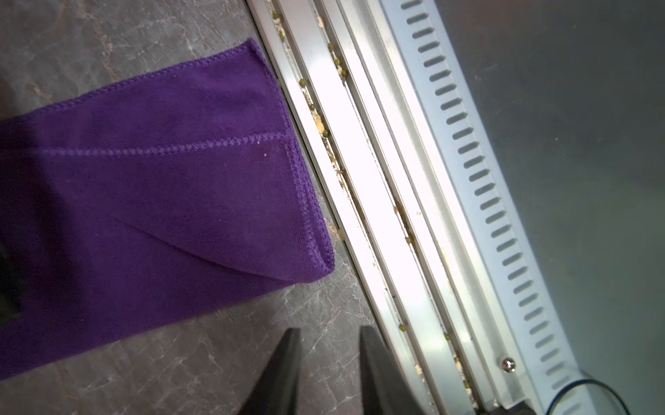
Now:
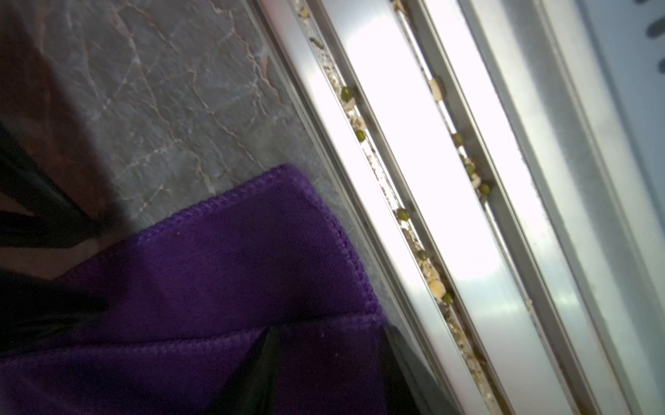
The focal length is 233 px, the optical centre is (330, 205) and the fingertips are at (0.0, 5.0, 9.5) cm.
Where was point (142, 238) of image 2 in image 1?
[147, 76]
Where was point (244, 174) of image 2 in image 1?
[212, 41]
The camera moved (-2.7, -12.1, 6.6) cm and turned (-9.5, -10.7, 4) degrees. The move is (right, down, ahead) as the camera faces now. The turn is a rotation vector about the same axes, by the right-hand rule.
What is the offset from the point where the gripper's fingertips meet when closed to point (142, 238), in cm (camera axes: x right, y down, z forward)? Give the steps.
Same point in image 1: (147, 76)
Lens distortion: small, but non-square pixels can throw off triangulation
Depth by eye ≈ 10.3 cm
Right of the camera ≈ -8.3 cm
Down from the camera ≈ 1.3 cm
Offset = (right, down, depth) - fingertips = (-8.3, 1.3, 10.3) - (0.0, 5.0, 9.5) = (-8.3, -3.7, 0.8) cm
Between the fingers? no
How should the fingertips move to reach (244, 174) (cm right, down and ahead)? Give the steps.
Same point in image 1: (212, 41)
Lens distortion: small, but non-square pixels can throw off triangulation
Depth by eye ≈ 9.6 cm
Right of the camera = (x - centre x) · depth / focal length = (244 - 330) · 9.6 / 233 = -3.5 cm
Down from the camera = (y - centre y) · depth / focal length = (174 - 205) · 9.6 / 233 = -1.3 cm
Offset = (right, down, depth) - fingertips = (-3.5, -1.3, 9.6) - (0.0, 5.0, 9.5) = (-3.5, -6.3, 0.1) cm
Between the fingers? no
